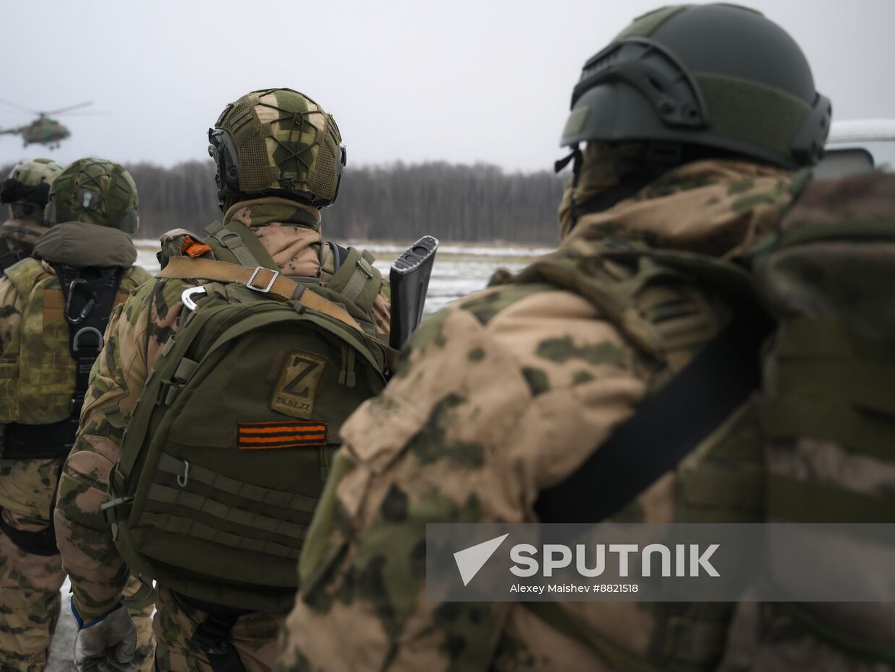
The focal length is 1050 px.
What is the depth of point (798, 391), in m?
0.944
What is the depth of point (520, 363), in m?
1.010
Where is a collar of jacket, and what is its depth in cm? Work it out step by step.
Position in the image: (698, 208)
Endpoints: (563, 240), (791, 192)
Span in pixels = √((791 − 563)² + (240 − 192)²) = 233 px
Actual span ≈ 23.5 cm
Distance = focal length × actual span ÷ span in pixels = 1050 × 23.5 ÷ 233 = 105.9 cm
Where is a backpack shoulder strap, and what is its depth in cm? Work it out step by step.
Position in the image: (662, 426)
Endpoints: (543, 522), (769, 330)
Span in pixels = √((769 − 543)² + (522 − 330)²) = 297 px
Actual span ≈ 28.3 cm
Distance = focal length × actual span ÷ span in pixels = 1050 × 28.3 ÷ 297 = 100.1 cm
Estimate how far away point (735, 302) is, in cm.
103.2
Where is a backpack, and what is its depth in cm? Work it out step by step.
Position in the image: (241, 429)
Endpoints: (190, 595), (286, 280)
Span in pixels = √((286 − 190)² + (595 − 280)²) = 329 px
Actual span ≈ 48.4 cm
Distance = focal length × actual span ÷ span in pixels = 1050 × 48.4 ÷ 329 = 154.5 cm
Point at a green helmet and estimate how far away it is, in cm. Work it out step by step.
Position in the image: (276, 149)
Endpoints: (208, 139), (344, 159)
Span in pixels = √((344 − 208)² + (159 − 139)²) = 137 px
Actual span ≈ 23.9 cm
Distance = focal length × actual span ÷ span in pixels = 1050 × 23.9 ÷ 137 = 183.2 cm
